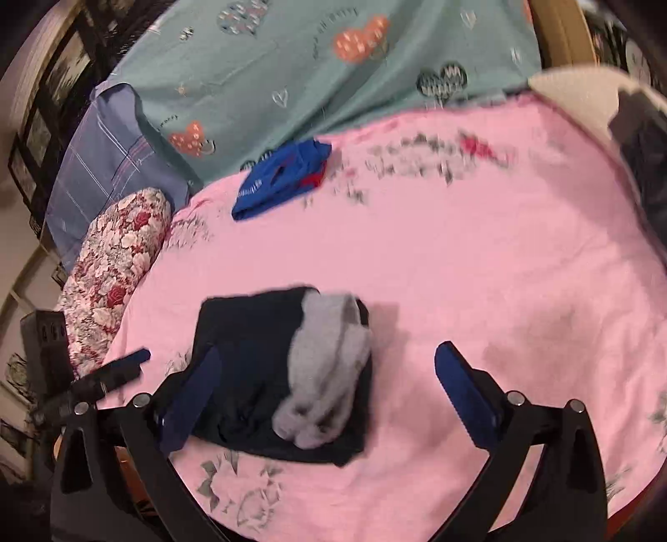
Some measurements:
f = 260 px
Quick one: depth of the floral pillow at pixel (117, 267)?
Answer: 574 millimeters
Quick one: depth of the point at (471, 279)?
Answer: 234 millimeters
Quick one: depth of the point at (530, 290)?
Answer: 194 millimeters
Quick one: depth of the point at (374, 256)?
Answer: 311 millimeters
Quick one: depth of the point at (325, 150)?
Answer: 495 millimeters
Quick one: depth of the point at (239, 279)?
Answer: 402 millimeters
